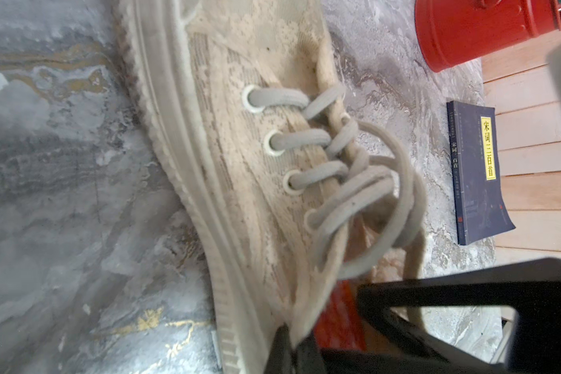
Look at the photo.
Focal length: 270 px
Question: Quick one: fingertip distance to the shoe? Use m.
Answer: 0.089 m

